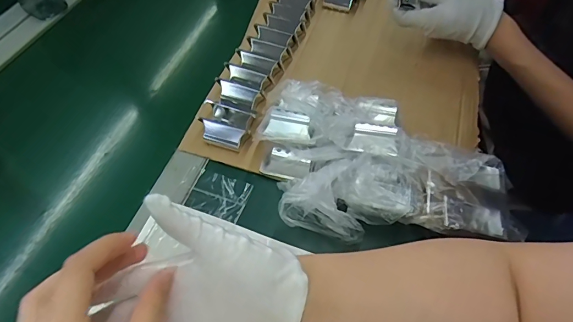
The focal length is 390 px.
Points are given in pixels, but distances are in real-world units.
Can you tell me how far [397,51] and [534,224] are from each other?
554mm

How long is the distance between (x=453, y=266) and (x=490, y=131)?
421mm

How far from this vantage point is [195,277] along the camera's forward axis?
0.909ft

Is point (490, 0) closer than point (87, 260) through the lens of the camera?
No

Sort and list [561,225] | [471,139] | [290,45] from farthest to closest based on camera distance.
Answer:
[561,225]
[290,45]
[471,139]

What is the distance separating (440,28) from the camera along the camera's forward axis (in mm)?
537

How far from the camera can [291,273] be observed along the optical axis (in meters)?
0.28

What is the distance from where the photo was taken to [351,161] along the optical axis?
0.41m

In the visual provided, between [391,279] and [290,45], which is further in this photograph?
[290,45]

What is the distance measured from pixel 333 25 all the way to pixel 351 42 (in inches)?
1.77

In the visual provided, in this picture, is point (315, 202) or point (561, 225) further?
point (561, 225)

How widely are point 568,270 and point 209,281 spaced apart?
0.28m

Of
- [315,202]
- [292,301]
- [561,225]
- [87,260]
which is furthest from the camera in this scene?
[561,225]

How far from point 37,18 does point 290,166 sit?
0.52m

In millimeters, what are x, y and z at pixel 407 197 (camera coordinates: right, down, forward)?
(126, 38, 404)

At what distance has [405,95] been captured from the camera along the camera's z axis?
535 millimetres

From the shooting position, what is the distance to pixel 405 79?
0.55 metres

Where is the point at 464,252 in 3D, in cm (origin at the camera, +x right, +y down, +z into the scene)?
(15.9, 8.2, 34.5)

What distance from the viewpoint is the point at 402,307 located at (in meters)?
0.31

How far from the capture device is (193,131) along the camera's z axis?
475 mm

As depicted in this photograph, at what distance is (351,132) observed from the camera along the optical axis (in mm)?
426

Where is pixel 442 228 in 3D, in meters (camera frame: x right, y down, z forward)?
(0.159, 0.069, 0.396)

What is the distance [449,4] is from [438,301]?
397mm
